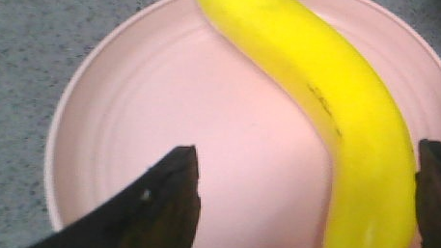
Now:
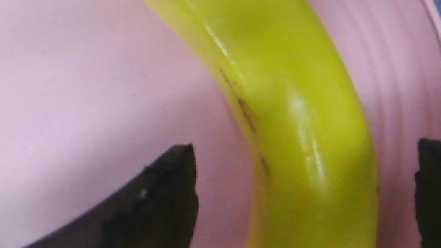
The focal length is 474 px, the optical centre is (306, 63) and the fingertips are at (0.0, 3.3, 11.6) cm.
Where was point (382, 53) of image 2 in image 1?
[410, 93]
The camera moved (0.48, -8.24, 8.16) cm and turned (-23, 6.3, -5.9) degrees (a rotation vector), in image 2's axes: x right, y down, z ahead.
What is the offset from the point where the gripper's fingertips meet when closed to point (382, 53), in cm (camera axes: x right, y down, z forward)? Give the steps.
Match in image 1: (410, 93)
Lens distortion: small
With the camera's turn undone = (410, 93) rotated by (23, -6.3, 5.9) degrees = (366, -94)
Disparity in y = -94 − 53 = -147 px
Pixels from centre = -94 − 63 = -157 px
Depth = (focal length × move down − pixels from centre × move ahead) ÷ disparity = (474 × (-8.24) − (-157) × 8.16) ÷ (-147) = (-3905.76 − (-1281.12)) ÷ (-147) = -2624.64 ÷ (-147) = 17.9 cm
Right of the camera = (x − centre x) × depth ÷ focal length = (382 − 306) × 17.9 ÷ 474 = 2.9 cm
Down from the camera = (y − centre y) × depth ÷ focal length = (53 − 63) × 17.9 ÷ 474 = -0.4 cm
From the fingertips = (right, down, depth) − fingertips = (2.9, -0.4, 17.9) − (0.0, 3.3, 11.6) = (2.9, -3.7, 6.3) cm
Would the fingertips close on that exact spot? no
